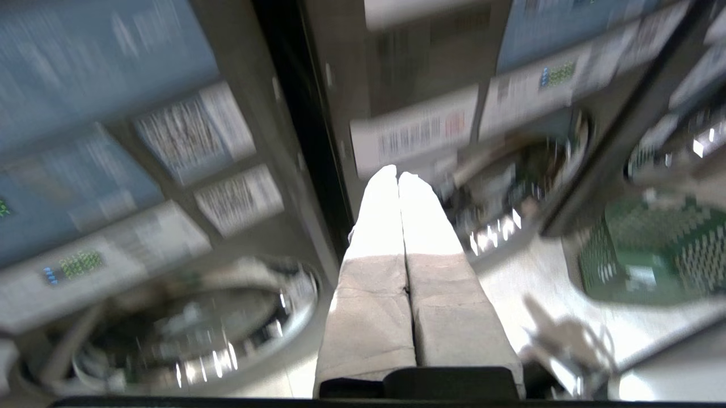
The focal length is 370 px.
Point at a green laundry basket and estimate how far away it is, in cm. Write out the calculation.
Location: (651, 233)
Opposite edges: (652, 193), (652, 304)
Span in the image = 304 - 193 = 111 px
True span ≈ 37.4 cm
Distance from the camera = focal length · true span / span in the image = 370 · 37.4 / 111 = 124.7 cm
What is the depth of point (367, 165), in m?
0.54
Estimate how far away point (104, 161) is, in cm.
35.5
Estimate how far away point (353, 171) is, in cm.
54.6
